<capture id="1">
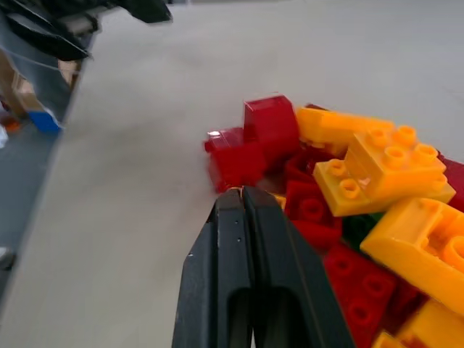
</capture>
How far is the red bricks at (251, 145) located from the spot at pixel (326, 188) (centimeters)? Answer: 5.2 centimeters
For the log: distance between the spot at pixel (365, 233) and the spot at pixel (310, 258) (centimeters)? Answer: 9.2 centimeters
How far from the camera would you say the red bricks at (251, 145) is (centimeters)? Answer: 17.2 centimeters
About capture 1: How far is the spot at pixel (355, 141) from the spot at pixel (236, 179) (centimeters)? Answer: 6.6 centimeters
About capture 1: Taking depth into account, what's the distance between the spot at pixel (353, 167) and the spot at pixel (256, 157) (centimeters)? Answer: 5.5 centimeters
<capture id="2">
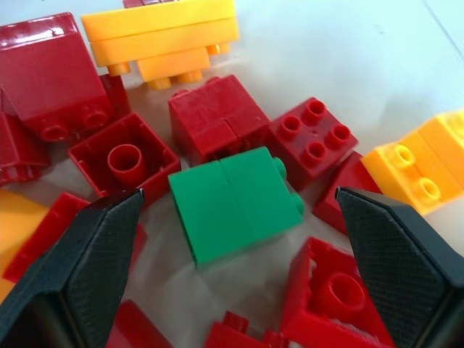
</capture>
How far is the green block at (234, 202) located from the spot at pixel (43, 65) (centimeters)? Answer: 8.4 centimeters
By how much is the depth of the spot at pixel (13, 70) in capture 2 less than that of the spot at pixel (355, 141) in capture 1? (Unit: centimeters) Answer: 4.3 centimeters
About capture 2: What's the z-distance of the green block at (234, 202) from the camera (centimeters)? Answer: 10.0 centimeters
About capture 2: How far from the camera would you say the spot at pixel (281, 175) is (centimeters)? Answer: 11.1 centimeters
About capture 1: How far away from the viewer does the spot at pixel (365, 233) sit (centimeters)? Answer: 14.0 centimeters
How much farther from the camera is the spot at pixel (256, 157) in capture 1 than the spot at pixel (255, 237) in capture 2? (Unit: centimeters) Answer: 7.7 centimeters
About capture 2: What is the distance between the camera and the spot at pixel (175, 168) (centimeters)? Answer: 11.6 centimeters
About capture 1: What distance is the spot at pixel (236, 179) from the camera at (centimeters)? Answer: 16.8 centimeters
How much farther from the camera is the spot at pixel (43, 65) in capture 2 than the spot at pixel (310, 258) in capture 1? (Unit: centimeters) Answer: 3.9 centimeters
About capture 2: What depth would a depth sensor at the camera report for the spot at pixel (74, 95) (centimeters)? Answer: 10.4 centimeters
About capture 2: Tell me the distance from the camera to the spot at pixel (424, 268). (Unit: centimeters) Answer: 6.1 centimeters
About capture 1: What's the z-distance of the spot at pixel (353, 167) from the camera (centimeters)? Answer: 14.1 centimeters
